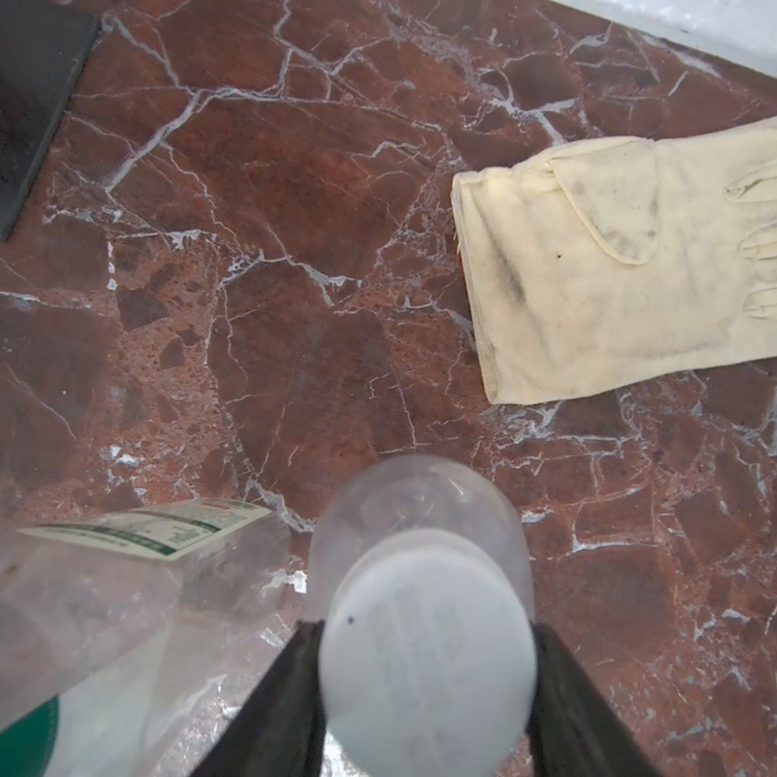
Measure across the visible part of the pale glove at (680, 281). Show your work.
True size ≈ 13.1 cm
Edges: (655, 140), (696, 368)
Apparent size = sqrt((696 - 655)^2 + (368 - 140)^2) = 232 px
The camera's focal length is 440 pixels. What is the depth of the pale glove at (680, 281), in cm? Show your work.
Depth = focal length * true size / apparent size = 440 * 13.1 / 232 = 24.8 cm
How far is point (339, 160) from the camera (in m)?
0.267
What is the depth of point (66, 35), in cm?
27.0
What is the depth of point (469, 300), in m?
0.259
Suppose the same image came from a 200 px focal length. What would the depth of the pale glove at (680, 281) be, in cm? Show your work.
Depth = focal length * true size / apparent size = 200 * 13.1 / 232 = 11.3 cm
